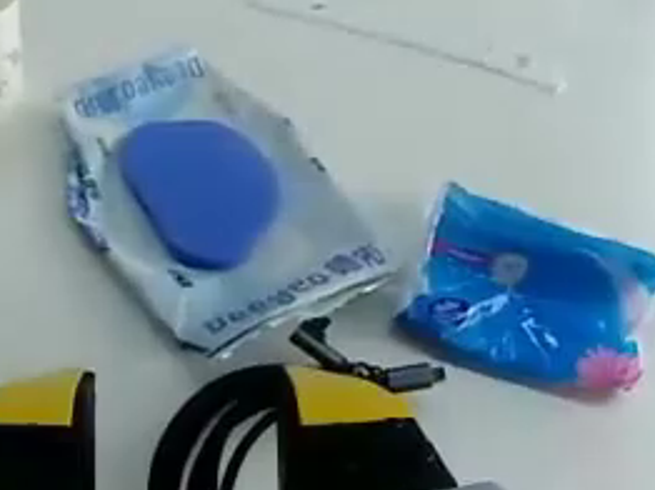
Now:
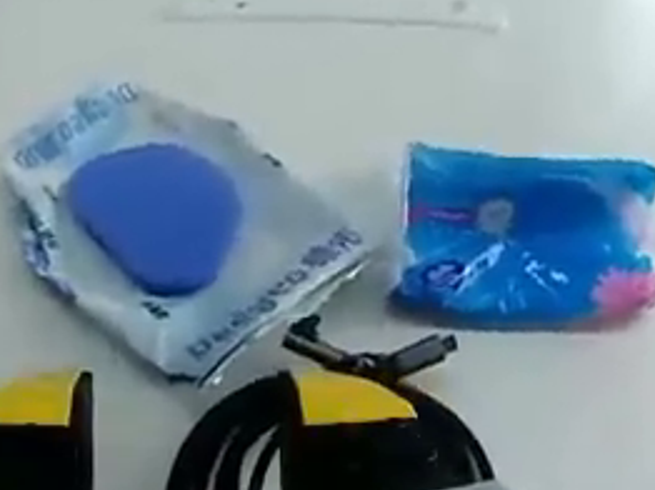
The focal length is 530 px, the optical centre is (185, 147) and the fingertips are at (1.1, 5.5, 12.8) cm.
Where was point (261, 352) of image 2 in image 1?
[270, 341]
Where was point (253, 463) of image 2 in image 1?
[241, 441]
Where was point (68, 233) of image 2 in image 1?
[113, 188]
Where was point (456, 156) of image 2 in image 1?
[486, 203]
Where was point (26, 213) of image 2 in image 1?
[76, 160]
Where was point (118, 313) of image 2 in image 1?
[146, 274]
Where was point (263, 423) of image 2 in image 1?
[254, 407]
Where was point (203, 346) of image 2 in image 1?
[219, 323]
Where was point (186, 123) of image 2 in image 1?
[244, 110]
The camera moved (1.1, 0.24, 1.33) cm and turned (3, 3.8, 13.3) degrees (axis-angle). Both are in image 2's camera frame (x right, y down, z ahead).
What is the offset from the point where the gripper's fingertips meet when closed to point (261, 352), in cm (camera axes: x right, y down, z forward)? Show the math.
Match in image 1: (270, 341)
Lens distortion: too large to triangulate
Depth ≈ 20.1 cm
Right of the camera ≈ 3.1 cm
Down from the camera ≈ 8.3 cm
Offset = (right, down, depth) − fingertips = (3.1, 8.3, 20.1) − (1.1, 5.5, 12.8) = (2.0, 2.8, 7.3) cm
Between the fingers? no
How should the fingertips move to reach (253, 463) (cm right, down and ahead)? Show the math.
Match in image 1: (241, 441)
Lens distortion: too large to triangulate
Depth ≈ 15.5 cm
Right of the camera ≈ 2.3 cm
Down from the camera ≈ 10.7 cm
Offset = (right, down, depth) − fingertips = (2.3, 10.7, 15.5) − (1.1, 5.5, 12.8) = (1.2, 5.2, 2.7) cm
Between the fingers? no
